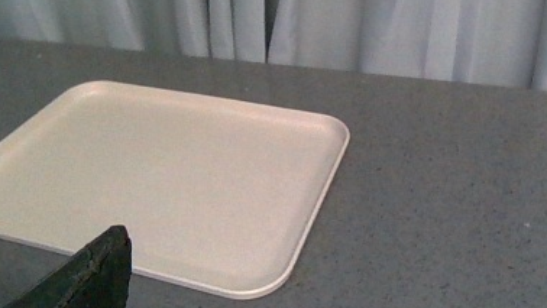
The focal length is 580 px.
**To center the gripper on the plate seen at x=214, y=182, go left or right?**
left

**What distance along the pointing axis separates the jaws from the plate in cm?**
about 32.4 cm

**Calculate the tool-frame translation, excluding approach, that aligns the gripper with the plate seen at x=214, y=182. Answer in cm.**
left 10.2 cm; down 22.8 cm

